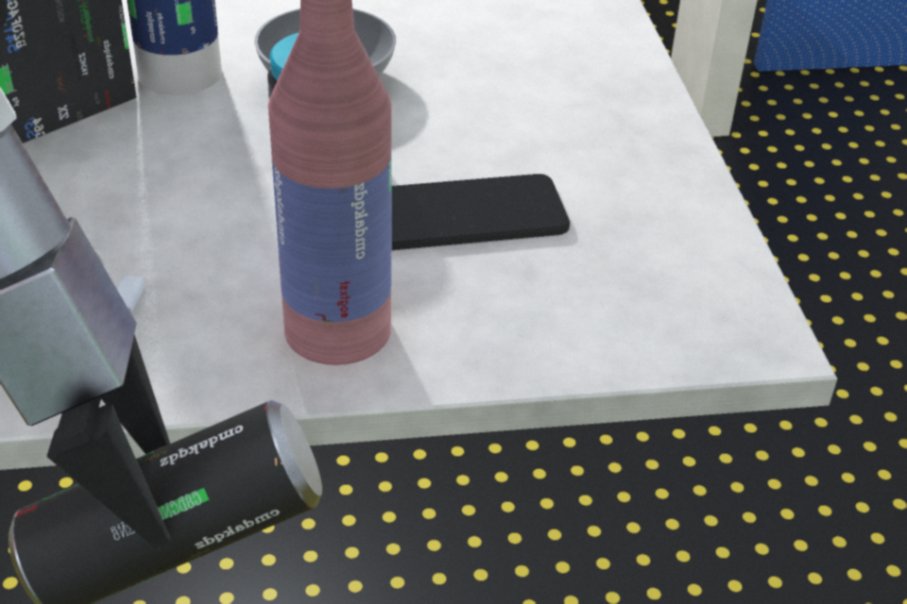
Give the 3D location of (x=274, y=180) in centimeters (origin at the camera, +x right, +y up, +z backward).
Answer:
(-11.3, 7.7, -80.5)

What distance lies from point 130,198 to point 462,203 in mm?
265

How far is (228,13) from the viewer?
1249 millimetres

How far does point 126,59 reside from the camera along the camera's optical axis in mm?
1097

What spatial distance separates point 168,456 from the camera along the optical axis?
0.566 metres

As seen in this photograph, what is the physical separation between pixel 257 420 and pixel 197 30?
0.626 m

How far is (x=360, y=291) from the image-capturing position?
0.840m

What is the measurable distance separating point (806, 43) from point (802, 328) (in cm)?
197.4

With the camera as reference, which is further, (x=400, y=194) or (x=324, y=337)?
(x=400, y=194)

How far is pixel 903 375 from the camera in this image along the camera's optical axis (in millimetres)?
2058

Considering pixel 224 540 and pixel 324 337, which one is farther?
pixel 324 337

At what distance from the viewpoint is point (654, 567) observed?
1.749 metres

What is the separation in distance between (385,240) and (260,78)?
1.265 feet

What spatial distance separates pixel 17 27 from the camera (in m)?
1.008

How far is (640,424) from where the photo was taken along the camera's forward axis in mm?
1955

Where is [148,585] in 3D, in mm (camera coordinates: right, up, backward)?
(-407, -379, -1699)

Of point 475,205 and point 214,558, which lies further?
point 214,558

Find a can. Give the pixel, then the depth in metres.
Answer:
(192, 501), 0.555 metres
